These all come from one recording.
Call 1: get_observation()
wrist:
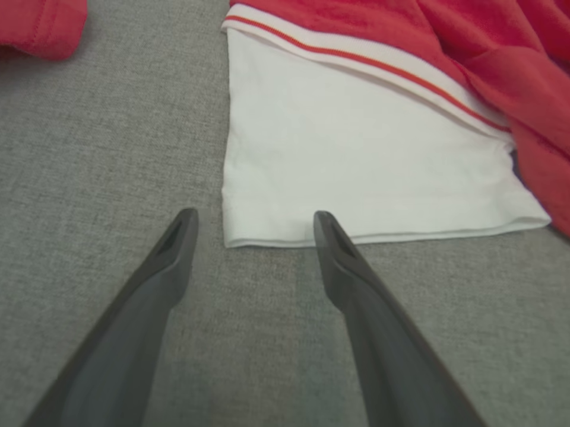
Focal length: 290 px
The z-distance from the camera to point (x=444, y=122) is 15 centimetres.
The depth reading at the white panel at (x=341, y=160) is 13 centimetres.
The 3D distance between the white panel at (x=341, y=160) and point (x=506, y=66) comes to 9 centimetres.
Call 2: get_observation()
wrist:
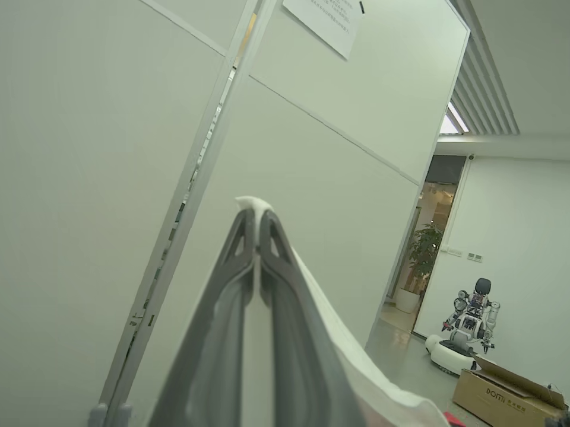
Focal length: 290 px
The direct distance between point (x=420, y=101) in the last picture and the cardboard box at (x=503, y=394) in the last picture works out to 239 centimetres.
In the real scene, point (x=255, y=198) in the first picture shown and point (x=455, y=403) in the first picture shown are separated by 8 centimetres, point to point.
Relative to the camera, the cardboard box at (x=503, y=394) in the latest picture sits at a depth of 236 centimetres.
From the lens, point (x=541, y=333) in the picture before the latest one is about 12 centimetres away.
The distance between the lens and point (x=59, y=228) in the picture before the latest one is 9 centimetres.
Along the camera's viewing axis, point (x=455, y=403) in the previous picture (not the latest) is 5 centimetres out.
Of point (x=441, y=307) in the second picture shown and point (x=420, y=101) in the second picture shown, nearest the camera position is point (x=420, y=101) in the second picture shown.
